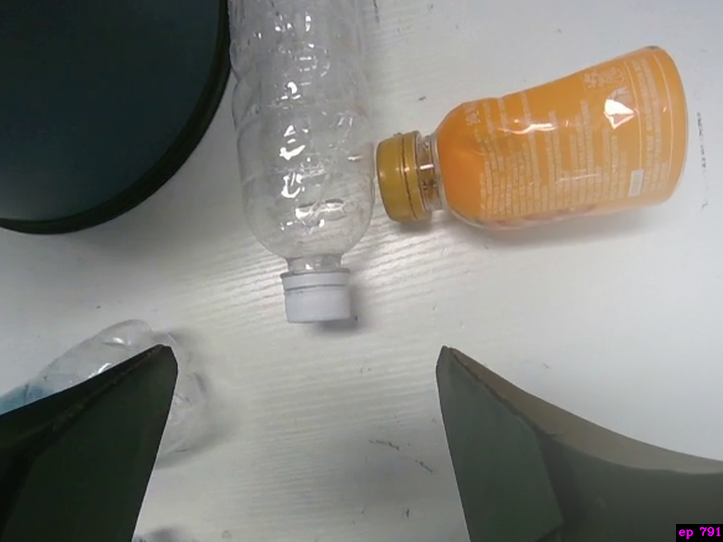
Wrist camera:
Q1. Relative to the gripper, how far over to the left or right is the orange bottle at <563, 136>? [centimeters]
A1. right: 9.6cm

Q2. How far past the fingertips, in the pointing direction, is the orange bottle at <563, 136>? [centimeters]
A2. 8.4cm

